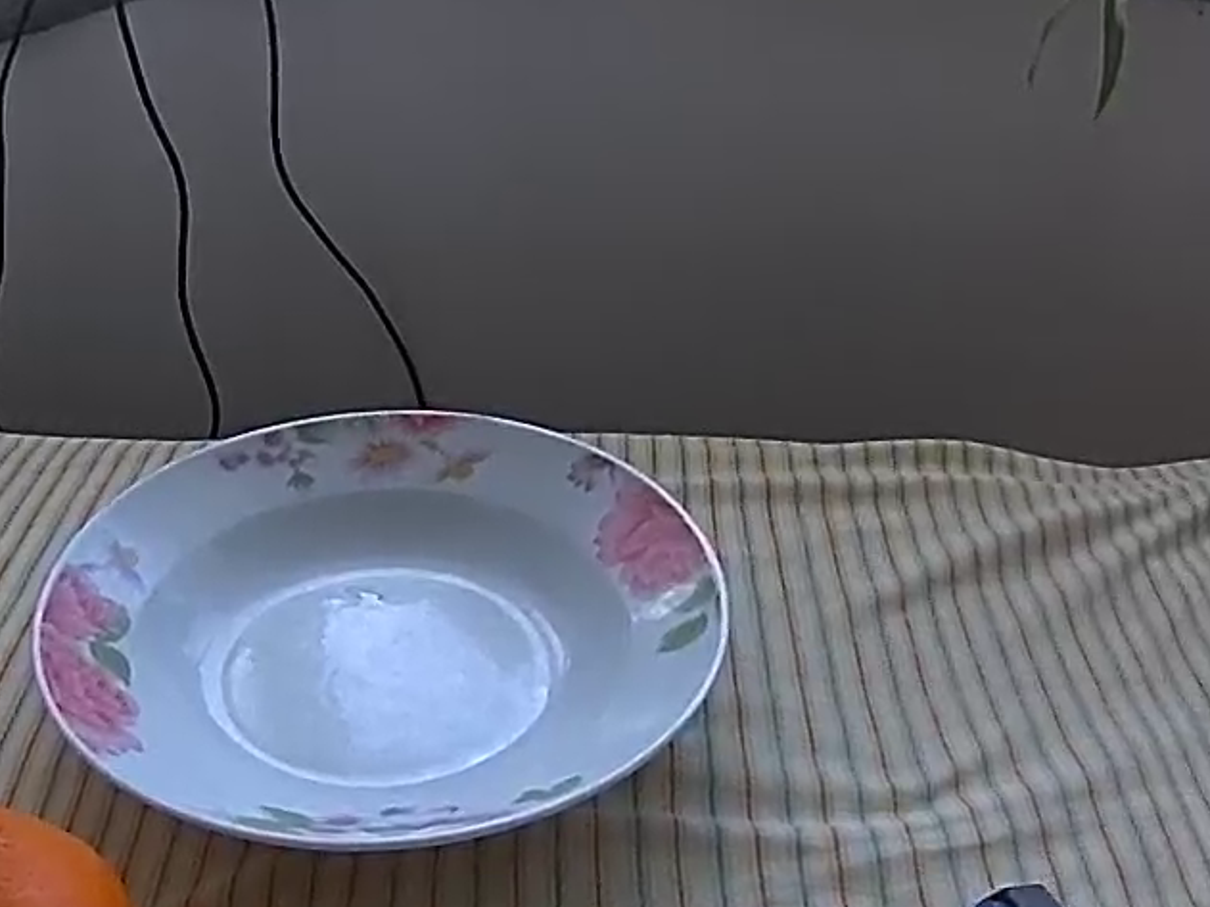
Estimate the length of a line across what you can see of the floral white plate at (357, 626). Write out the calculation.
Physical span ≈ 17.3 cm
Opposite edges: (35, 638), (727, 621)
Span in pixels = √((727 − 35)² + (638 − 621)²) = 692 px
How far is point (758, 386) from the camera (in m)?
0.571
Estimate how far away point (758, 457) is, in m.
0.402
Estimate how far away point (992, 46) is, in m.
0.460
